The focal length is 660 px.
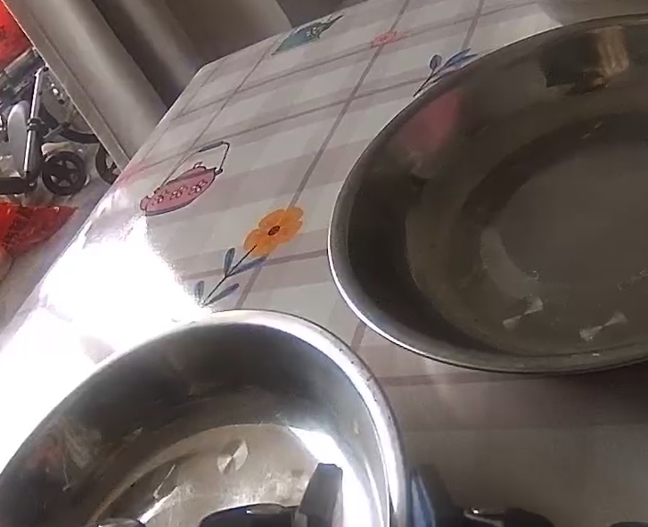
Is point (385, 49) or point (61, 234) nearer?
point (385, 49)

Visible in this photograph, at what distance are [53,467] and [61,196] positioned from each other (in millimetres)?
2293

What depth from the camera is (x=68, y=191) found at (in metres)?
2.28

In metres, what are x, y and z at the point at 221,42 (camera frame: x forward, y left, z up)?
(1.861, 0.303, 0.647)

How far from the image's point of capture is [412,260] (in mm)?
246

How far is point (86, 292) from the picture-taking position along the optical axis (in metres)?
0.42

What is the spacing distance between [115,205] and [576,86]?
1.190 ft

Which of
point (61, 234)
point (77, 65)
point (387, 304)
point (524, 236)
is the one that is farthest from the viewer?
point (61, 234)

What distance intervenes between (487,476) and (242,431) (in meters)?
0.07

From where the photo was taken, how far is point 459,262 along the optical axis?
24.8cm

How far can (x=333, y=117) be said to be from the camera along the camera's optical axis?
413mm

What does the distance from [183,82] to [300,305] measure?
1.56 meters

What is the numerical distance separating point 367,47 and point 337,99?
0.246ft

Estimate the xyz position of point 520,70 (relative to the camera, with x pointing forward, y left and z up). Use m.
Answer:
(0.280, -0.086, 0.087)

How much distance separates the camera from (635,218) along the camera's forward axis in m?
0.22

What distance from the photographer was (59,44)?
5.055 feet

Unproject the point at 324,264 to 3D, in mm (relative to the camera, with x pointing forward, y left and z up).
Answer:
(298, 0, 0)

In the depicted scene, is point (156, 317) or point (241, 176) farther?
point (241, 176)

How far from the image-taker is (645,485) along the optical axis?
0.15m

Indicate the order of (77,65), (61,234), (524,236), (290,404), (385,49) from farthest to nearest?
(61,234), (77,65), (385,49), (524,236), (290,404)

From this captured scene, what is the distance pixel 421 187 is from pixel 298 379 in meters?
0.12

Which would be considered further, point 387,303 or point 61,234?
point 61,234

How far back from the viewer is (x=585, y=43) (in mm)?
267
